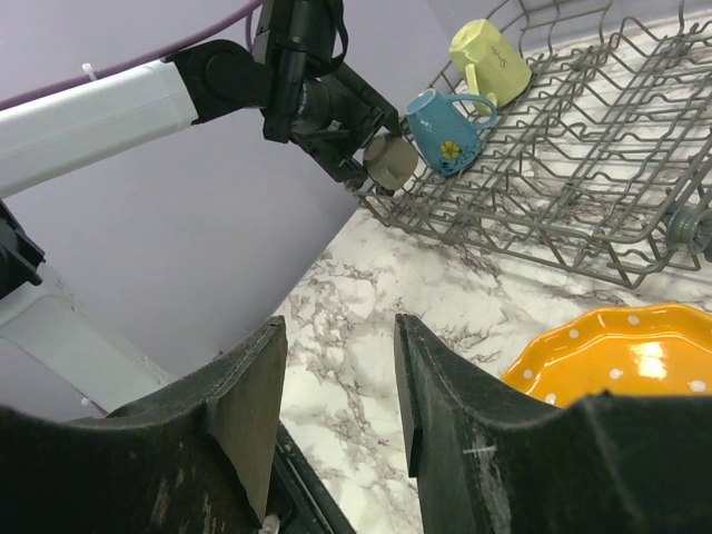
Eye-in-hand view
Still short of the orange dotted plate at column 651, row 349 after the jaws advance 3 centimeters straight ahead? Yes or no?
Yes.
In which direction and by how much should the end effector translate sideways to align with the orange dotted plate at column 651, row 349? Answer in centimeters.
20.3 centimeters right.
